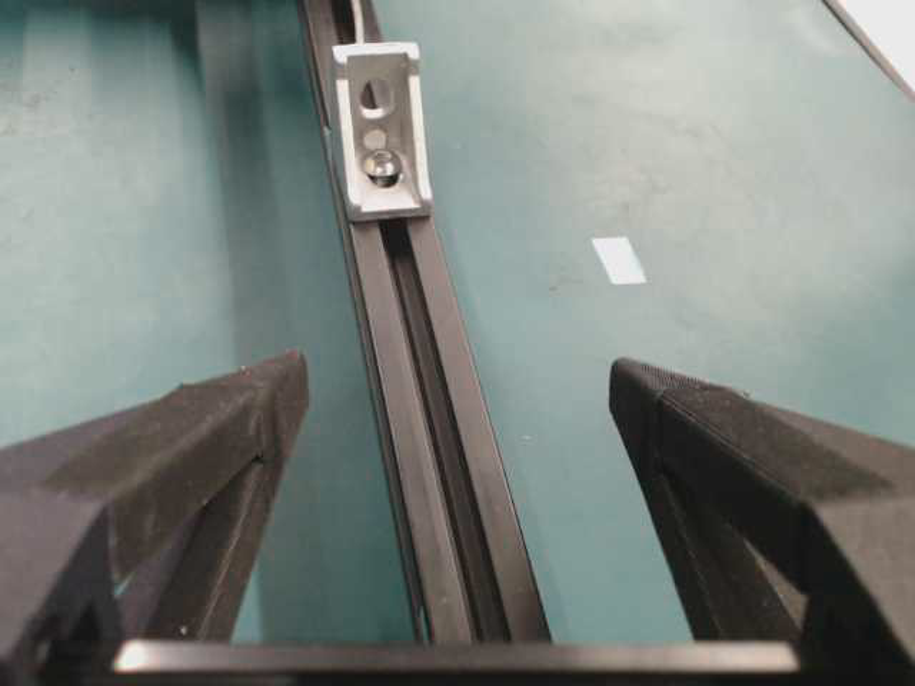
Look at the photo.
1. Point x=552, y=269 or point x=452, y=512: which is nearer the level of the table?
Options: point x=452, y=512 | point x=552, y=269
point x=552, y=269
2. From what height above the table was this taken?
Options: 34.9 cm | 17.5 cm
17.5 cm
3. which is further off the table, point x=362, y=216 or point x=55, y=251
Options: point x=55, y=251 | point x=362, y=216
point x=362, y=216
